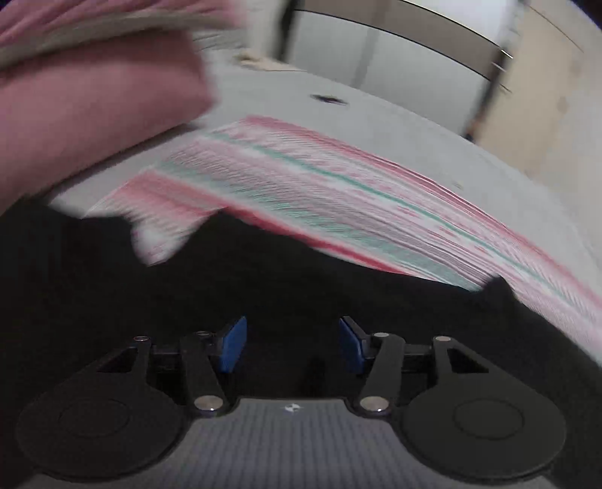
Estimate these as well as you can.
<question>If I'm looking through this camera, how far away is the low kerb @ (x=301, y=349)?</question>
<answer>Low kerb not found.</answer>
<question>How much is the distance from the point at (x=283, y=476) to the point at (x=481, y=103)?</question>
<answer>2168mm.</answer>
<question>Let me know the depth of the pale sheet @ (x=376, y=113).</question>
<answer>785mm.</answer>
